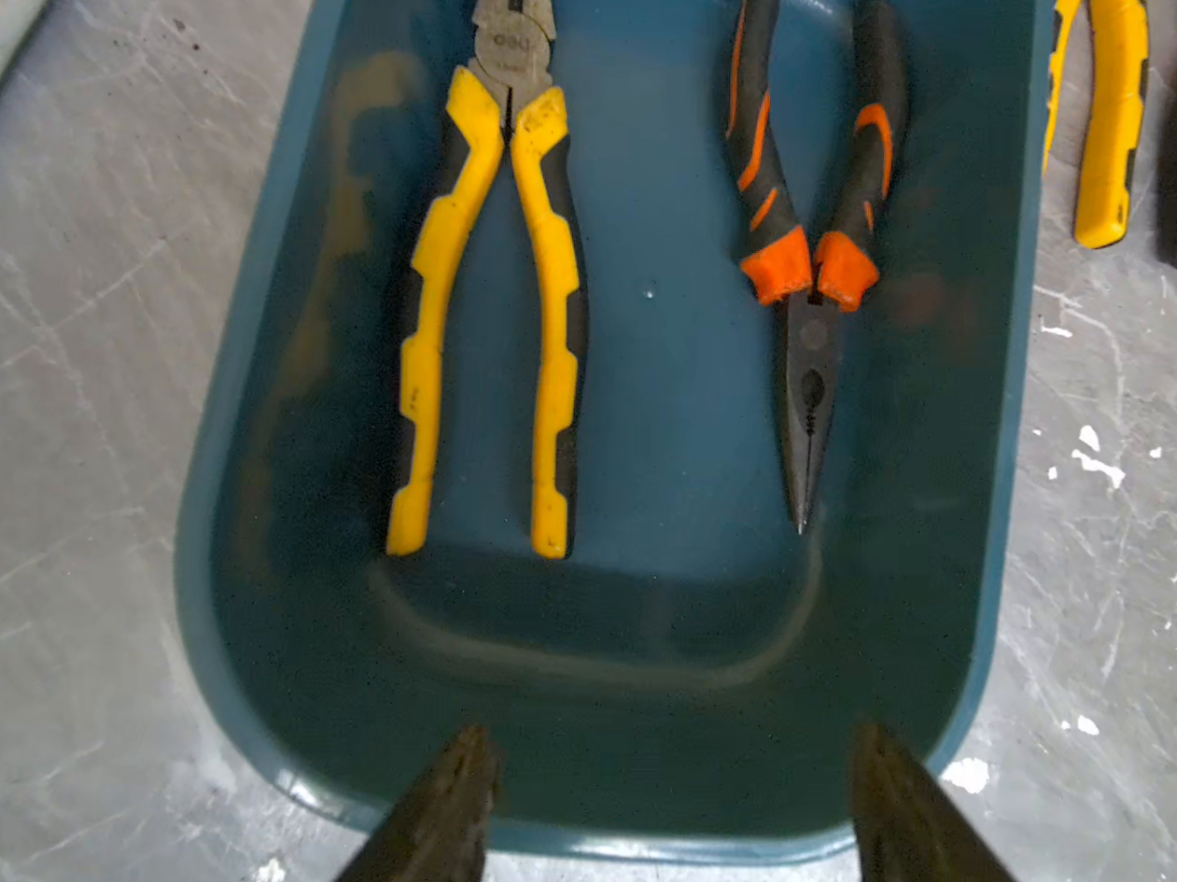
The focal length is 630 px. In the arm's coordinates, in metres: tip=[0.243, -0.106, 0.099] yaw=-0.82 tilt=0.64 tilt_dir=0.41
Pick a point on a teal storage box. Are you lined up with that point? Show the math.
Teal storage box: at (669, 672)
Where the gripper would land if lowered straight down: (592, 625)
Gap right in the image ~ 0.022 m
Gap up in the image ~ -0.013 m
Image right, in the arm's axes = (cos(yaw), sin(yaw)) = (cos(-0.82), sin(-0.82)) = (0.682, -0.731)
Image up, in the arm's axes = (-sin(yaw), cos(yaw)) = (0.731, 0.682)
Move = gap right * image right + gap up * image up = 0.022 * (0.682, -0.731) + (-0.013) * (0.731, 0.682) = (0.006, -0.025) m
Target = tip + move = (0.243, -0.106) + (0.006, -0.025) = (0.249, -0.131) m
Distance to move = sqrt(0.006**2 + (-0.025)**2) = 0.026 m
Lined up (within 0.02 m)? 0.026 >= 0.02, so no
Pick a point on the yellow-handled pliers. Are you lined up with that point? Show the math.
Yellow-handled pliers: at (507, 101)
Where the gripper would land if lowered straight down: (592, 625)
Gap right in the image ~ -0.029 m
Gap up in the image ~ 0.138 m
Image right, in the arm's axes = (cos(yaw), sin(yaw)) = (cos(-0.82), sin(-0.82)) = (0.682, -0.731)
Image up, in the arm's axes = (-sin(yaw), cos(yaw)) = (0.731, 0.682)
Move = gap right * image right + gap up * image up = -0.029 * (0.682, -0.731) + 0.138 * (0.731, 0.682) = (0.081, 0.115) m
Target = tip + move = (0.243, -0.106) + (0.081, 0.115) = (0.324, 0.009) m
Distance to move = sqrt(0.081**2 + 0.115**2) = 0.141 m
Lined up (within 0.02 m)? 0.141 >= 0.02, so no
